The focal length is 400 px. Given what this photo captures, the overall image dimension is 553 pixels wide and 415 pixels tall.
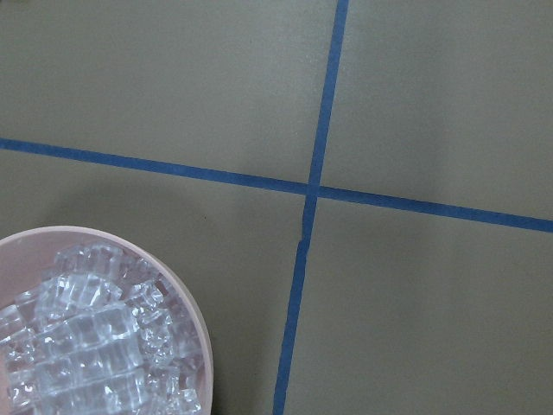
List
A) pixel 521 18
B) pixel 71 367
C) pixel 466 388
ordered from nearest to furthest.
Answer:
pixel 71 367, pixel 466 388, pixel 521 18

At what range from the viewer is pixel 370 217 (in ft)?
1.128

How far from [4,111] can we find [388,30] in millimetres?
363

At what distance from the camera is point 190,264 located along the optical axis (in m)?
0.351

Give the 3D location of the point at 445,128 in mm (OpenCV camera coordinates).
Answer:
(145, -67, 346)

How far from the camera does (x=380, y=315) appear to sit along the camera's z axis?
0.337 metres

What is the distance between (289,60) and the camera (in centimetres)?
36.0

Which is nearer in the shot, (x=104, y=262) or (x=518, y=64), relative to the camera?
(x=104, y=262)

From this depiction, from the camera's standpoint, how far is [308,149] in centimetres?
35.2

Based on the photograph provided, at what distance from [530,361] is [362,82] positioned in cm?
27.3

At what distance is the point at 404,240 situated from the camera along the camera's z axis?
1.116ft

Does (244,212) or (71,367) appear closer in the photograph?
(71,367)

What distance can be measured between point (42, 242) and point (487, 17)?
1.329 feet

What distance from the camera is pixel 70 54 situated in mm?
375

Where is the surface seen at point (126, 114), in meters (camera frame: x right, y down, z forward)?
(-0.138, -0.084, 0.366)

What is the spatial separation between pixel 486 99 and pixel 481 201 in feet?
0.292

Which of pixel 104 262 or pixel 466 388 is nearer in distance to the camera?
pixel 104 262

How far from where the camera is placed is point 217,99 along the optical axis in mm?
362

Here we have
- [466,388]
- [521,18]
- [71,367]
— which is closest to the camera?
[71,367]

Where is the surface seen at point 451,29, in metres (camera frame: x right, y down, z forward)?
(0.154, -0.156, 0.353)

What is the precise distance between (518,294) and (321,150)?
0.668ft

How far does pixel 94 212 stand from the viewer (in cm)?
36.1

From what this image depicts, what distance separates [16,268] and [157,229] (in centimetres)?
10.8
